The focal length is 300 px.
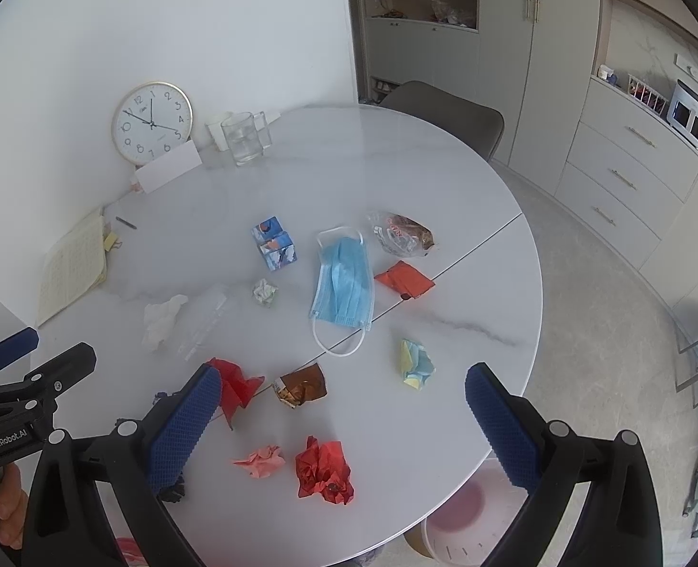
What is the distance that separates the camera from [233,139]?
24.53 inches

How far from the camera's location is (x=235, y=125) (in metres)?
0.594

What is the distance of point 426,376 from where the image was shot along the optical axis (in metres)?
0.334

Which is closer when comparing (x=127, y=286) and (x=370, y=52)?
(x=127, y=286)

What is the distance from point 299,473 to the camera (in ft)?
0.866

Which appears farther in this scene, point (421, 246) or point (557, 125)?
point (557, 125)

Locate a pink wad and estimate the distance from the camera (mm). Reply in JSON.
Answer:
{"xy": [261, 461], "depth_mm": 283}

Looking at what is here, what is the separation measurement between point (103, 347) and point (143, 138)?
592 mm

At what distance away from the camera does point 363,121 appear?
768 mm

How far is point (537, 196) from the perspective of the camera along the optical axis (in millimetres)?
1654

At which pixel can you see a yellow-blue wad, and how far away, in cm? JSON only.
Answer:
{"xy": [417, 364], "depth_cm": 33.6}

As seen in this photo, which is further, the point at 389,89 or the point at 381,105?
the point at 389,89

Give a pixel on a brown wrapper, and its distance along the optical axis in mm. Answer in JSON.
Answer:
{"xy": [301, 383], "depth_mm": 335}

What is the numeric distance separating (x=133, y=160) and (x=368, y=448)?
91.5 centimetres

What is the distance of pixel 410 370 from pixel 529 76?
190.2cm

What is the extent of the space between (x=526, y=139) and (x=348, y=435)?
6.640 feet

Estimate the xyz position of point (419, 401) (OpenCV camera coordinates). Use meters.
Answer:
(0.086, 0.141, 0.330)

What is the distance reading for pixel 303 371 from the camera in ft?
1.167

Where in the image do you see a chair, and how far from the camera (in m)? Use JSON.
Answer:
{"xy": [444, 112], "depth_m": 0.720}

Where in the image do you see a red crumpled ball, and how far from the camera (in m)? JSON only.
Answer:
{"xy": [323, 470], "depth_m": 0.259}

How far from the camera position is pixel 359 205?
21.31 inches

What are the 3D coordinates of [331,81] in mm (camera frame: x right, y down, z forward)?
(-61, -738, 894)

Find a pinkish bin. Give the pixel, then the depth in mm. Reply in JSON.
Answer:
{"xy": [467, 518], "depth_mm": 522}
